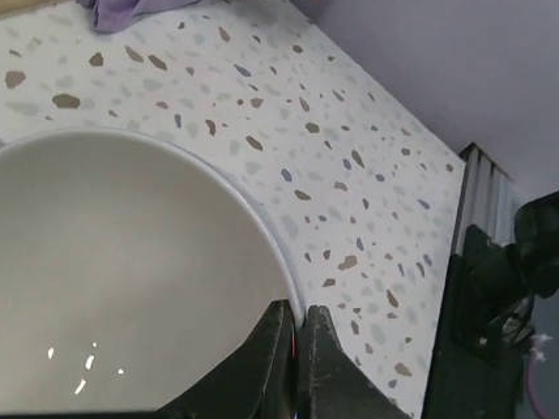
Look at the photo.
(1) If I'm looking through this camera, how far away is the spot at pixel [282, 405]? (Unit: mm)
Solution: 78 mm
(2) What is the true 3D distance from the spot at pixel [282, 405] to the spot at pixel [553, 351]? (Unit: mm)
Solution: 657 mm
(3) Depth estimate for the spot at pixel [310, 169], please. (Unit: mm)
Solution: 551 mm
